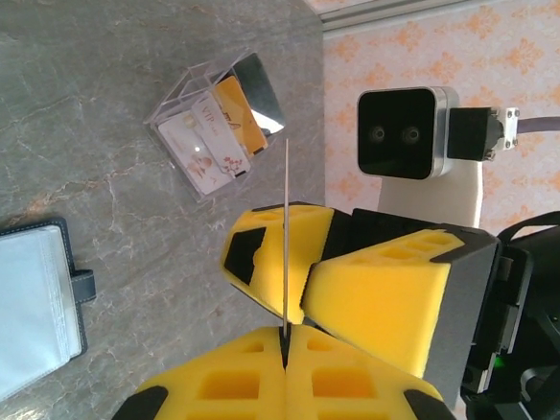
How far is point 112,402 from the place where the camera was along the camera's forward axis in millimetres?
308

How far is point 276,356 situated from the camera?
74 millimetres

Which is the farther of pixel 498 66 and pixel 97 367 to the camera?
pixel 498 66

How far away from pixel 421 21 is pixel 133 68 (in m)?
0.602

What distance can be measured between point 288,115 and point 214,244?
266 millimetres

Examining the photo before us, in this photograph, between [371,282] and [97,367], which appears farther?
[97,367]

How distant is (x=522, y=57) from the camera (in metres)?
0.636

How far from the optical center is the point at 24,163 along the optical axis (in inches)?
9.62

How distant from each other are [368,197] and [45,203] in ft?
2.001

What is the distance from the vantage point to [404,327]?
0.103m

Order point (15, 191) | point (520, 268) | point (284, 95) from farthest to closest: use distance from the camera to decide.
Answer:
point (284, 95) > point (15, 191) > point (520, 268)

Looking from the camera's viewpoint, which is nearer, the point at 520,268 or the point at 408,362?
the point at 408,362

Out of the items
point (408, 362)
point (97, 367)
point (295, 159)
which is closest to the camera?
point (408, 362)

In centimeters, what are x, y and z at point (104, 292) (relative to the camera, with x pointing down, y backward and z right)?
(6.6, -30.0, -14.1)

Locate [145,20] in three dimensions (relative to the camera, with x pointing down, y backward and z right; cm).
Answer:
(-17.0, -33.4, -12.1)

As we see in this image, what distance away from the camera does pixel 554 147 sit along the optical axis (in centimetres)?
61.8

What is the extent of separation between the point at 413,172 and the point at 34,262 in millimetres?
233

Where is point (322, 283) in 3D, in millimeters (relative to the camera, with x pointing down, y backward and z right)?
(20, -103, 12)

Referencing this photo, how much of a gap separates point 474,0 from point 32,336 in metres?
0.792

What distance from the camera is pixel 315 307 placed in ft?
0.337

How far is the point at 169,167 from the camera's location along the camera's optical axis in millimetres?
363

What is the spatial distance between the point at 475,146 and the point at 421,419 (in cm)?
13.4

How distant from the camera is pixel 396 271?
10.3 centimetres
